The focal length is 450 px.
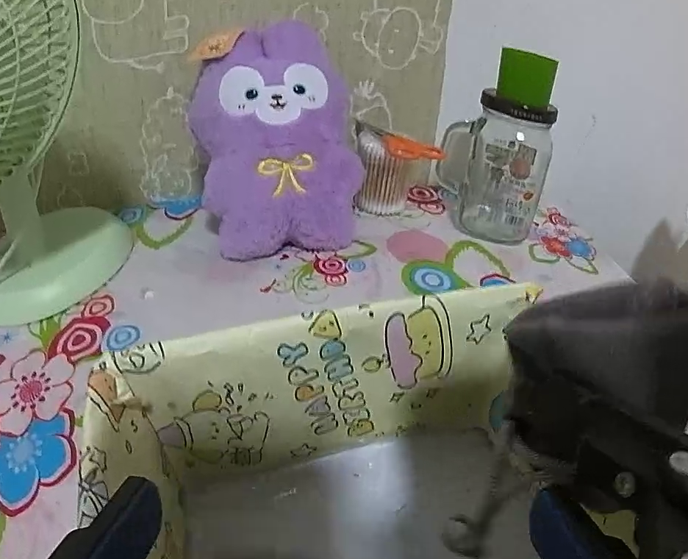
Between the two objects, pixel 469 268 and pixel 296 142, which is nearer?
pixel 296 142

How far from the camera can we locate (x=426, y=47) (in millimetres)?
437

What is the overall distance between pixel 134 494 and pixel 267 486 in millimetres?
121

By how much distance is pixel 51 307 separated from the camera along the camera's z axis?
310mm

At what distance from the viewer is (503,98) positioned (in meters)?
0.363

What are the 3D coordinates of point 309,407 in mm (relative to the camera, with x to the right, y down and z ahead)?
(-15, 54, 185)

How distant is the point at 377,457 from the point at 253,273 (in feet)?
0.651

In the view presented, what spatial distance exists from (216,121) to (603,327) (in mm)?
338

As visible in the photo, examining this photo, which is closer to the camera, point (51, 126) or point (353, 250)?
point (51, 126)

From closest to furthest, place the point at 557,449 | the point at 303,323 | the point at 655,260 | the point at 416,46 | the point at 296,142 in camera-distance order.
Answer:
1. the point at 557,449
2. the point at 303,323
3. the point at 296,142
4. the point at 416,46
5. the point at 655,260

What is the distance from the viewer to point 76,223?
38.5cm

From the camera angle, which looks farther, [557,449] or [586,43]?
[586,43]

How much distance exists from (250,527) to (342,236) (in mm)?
259

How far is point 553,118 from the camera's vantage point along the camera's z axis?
0.363 meters

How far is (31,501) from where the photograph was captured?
18.4 centimetres

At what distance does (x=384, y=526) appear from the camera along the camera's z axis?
0.619 feet

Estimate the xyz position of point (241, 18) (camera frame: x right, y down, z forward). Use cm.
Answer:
(-9.7, -25.9, 38.2)

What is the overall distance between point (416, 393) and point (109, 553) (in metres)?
0.155

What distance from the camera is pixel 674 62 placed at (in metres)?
0.477

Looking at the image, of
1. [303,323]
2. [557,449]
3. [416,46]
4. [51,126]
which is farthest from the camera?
[416,46]

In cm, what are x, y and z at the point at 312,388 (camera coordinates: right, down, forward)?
(-1.3, 4.4, 18.0)

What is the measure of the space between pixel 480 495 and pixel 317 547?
86 millimetres

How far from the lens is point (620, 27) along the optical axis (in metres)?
0.443
